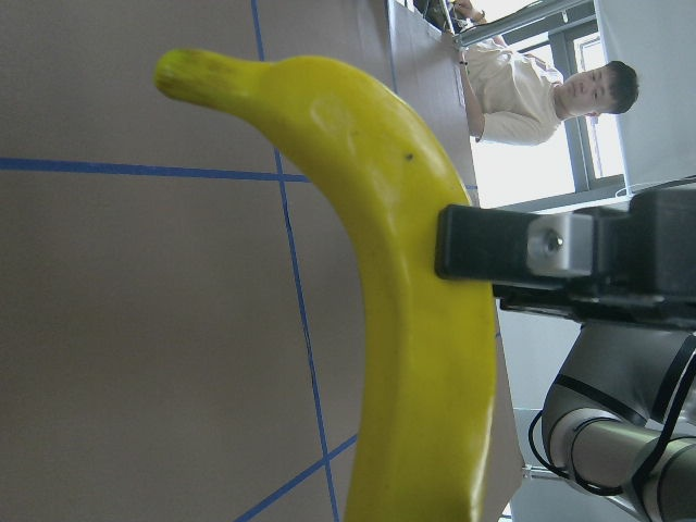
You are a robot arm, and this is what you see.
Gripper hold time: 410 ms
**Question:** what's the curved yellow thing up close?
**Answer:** a banana

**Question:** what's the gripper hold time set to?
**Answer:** The gripper hold time is 410 ms.

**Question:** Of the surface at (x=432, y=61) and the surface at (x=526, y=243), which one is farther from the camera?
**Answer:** The surface at (x=432, y=61).

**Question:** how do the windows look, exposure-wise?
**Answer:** bright, blown out

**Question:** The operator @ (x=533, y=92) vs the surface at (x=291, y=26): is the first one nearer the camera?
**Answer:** No.

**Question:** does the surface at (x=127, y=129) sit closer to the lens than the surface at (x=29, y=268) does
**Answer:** No.

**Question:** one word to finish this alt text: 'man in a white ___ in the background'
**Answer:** shirt

